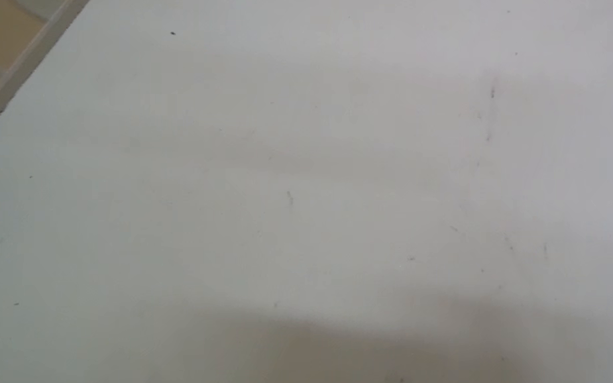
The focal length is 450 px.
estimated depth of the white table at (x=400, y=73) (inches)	8.1
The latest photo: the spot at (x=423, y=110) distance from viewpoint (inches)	7.6
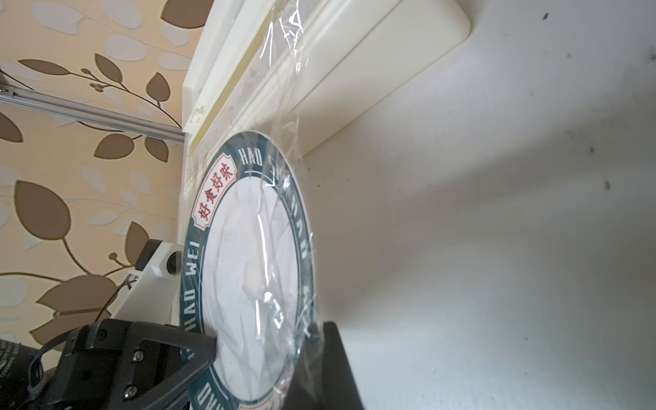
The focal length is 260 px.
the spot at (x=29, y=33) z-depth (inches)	18.6
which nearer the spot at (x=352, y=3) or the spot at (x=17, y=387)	spot at (x=352, y=3)
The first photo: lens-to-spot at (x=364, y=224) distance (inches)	6.9
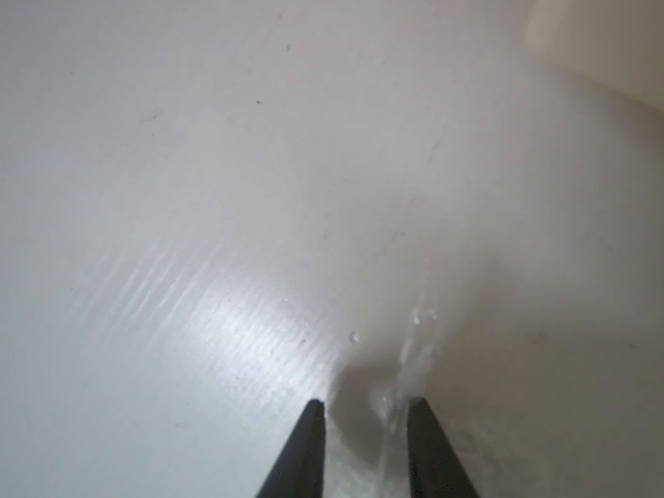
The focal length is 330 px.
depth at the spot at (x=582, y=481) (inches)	3.5
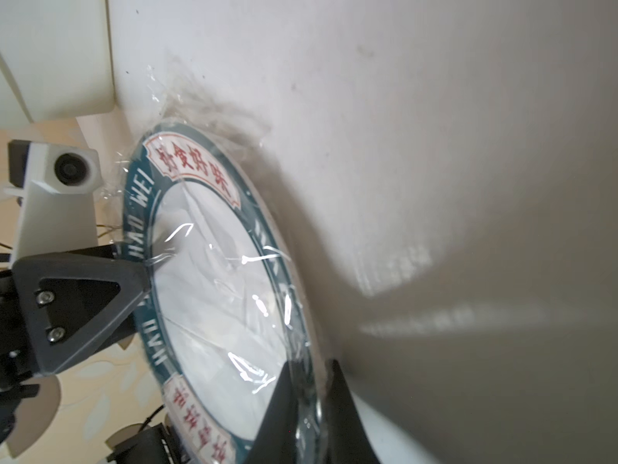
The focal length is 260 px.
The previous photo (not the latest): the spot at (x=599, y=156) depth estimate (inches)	3.3
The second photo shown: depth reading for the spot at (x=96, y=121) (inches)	27.5
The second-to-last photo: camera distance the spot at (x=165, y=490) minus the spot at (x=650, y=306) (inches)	1.4
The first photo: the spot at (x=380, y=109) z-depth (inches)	7.9
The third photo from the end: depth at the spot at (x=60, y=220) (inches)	24.4
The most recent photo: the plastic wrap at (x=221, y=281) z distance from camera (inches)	4.9
